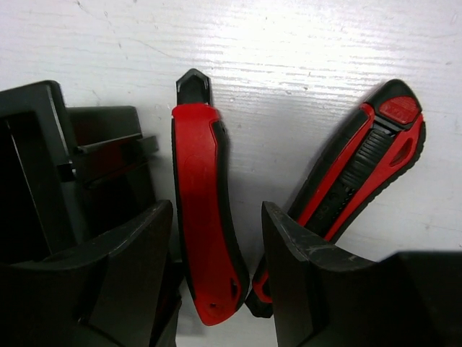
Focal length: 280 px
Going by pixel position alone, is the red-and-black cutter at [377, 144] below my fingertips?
No.
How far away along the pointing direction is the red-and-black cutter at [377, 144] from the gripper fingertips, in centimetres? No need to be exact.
Looking down the gripper's axis, the fingertips are behind the red-and-black cutter at [377, 144] by 2 centimetres.
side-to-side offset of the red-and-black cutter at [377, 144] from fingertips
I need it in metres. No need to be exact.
The off-center distance of the red-and-black cutter at [377, 144] from the gripper centerline is 0.08 metres to the right.
